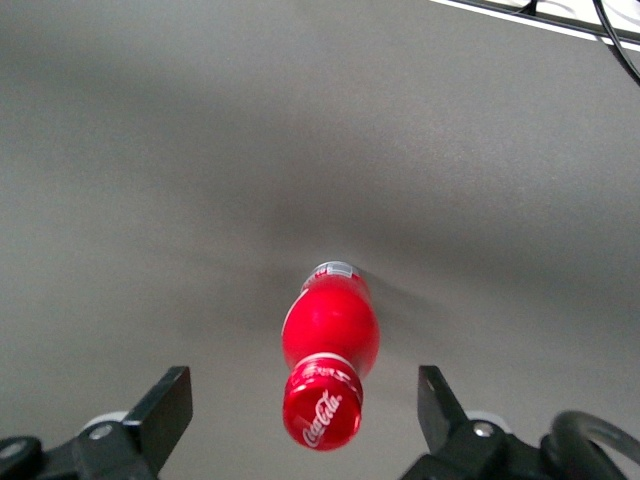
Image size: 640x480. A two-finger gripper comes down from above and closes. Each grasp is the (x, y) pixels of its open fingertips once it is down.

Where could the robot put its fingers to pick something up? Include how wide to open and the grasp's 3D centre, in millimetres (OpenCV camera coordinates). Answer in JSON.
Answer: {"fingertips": [[265, 369], [384, 379]], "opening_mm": 49, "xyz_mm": [0, 55, 157]}

